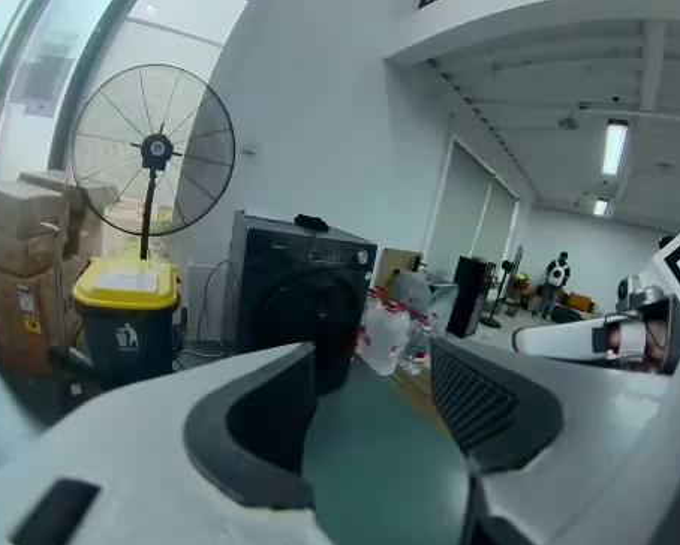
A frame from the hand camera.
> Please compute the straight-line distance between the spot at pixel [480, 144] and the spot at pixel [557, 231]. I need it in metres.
3.781 m or so.
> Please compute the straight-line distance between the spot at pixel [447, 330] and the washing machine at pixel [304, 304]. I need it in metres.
2.633 m or so.
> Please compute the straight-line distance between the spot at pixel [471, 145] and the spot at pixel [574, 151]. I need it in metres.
1.537 m or so.
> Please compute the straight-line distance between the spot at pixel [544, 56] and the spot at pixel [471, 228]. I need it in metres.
2.728 m or so.
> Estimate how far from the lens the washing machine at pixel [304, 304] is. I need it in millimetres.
949 mm, roughly.
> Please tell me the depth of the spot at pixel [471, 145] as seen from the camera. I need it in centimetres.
Approximately 251.4 cm.
